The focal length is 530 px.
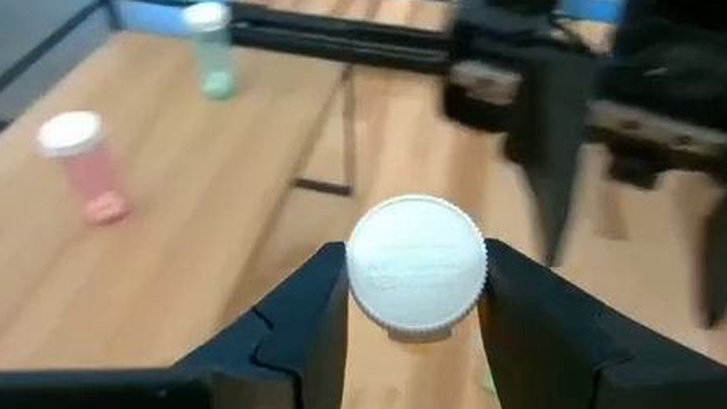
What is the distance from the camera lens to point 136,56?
40.4 centimetres

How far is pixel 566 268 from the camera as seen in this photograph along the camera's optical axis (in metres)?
0.465

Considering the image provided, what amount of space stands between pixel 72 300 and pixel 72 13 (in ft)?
8.276

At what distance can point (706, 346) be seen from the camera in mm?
419

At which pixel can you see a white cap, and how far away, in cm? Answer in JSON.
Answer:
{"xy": [418, 263], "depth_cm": 9.9}

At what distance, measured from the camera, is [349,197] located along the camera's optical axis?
51.2cm

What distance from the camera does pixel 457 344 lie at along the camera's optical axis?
41.6cm

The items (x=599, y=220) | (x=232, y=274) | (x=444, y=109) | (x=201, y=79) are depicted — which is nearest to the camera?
(x=444, y=109)

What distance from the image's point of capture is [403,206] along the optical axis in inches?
4.09

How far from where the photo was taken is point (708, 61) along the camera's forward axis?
19.8 cm

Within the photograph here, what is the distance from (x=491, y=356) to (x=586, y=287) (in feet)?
1.300

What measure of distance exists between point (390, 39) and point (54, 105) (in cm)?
42.8

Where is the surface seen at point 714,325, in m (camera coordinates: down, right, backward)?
(0.037, 0.107, -0.162)

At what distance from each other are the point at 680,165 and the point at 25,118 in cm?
38.8

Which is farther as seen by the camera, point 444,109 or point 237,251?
point 237,251

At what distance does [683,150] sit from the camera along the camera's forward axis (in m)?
0.212

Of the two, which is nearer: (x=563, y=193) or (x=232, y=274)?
(x=563, y=193)

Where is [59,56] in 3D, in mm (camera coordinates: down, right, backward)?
(-610, -1249, -2114)
